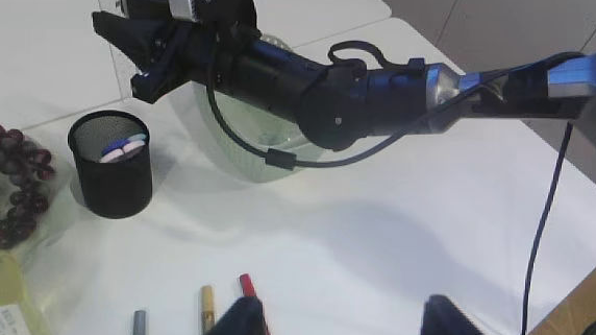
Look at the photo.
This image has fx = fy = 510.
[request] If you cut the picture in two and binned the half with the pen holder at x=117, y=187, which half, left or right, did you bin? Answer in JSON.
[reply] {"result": "left"}
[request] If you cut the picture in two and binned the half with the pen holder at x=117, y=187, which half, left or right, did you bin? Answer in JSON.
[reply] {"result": "left"}
